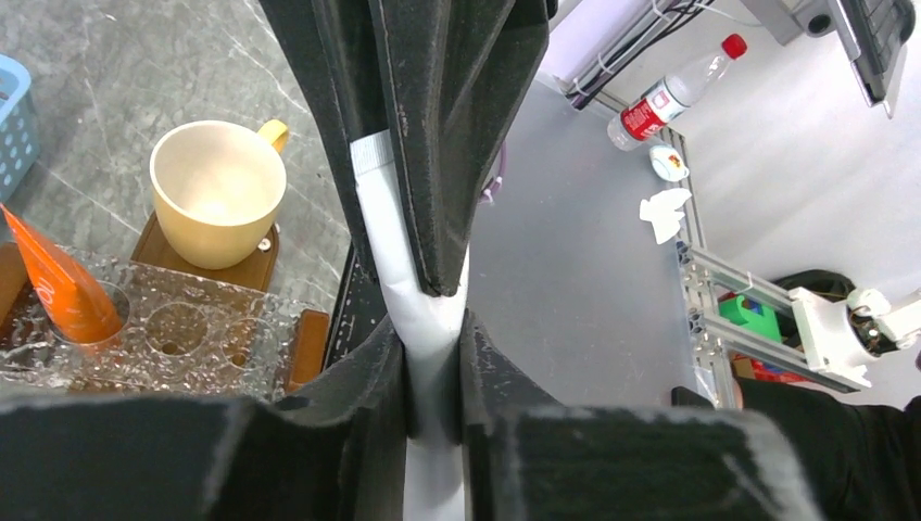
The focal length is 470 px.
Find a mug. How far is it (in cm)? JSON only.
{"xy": [218, 176], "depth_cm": 36.5}
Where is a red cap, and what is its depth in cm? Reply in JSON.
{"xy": [733, 43], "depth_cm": 65.4}
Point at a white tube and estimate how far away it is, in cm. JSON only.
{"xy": [427, 317], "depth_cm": 10.8}
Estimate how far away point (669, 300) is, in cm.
70.1
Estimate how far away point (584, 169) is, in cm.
73.0
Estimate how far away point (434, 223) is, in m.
0.10
